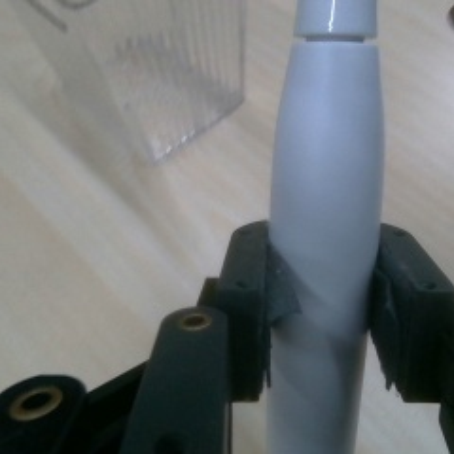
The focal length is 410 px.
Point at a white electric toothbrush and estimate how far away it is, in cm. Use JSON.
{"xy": [328, 140], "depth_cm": 7.9}
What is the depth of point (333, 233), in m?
0.083
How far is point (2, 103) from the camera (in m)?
0.269
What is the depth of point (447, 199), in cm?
24.0
